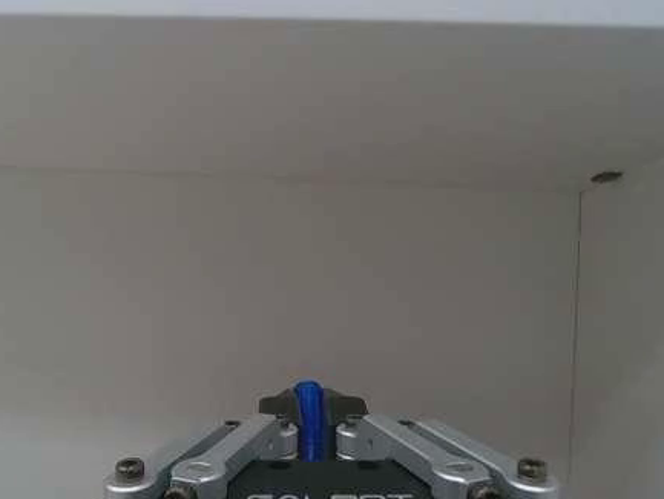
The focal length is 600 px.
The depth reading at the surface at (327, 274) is 38.3 centimeters.
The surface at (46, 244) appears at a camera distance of 38.5 centimeters.
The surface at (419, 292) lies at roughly 38.2 centimeters from the camera.
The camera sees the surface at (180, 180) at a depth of 38.7 centimeters.
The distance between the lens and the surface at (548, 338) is 37.7 centimeters.
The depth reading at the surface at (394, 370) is 38.0 centimeters.
